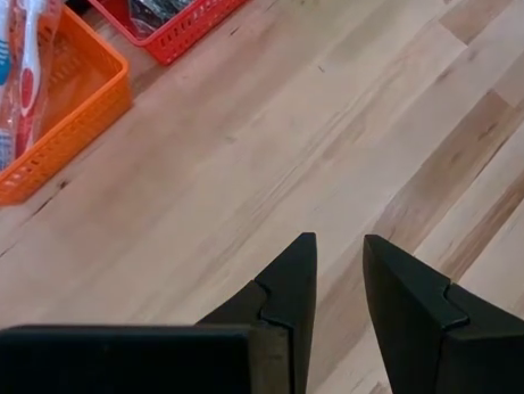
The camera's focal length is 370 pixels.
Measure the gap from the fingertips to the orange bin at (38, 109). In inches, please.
~11.2 in

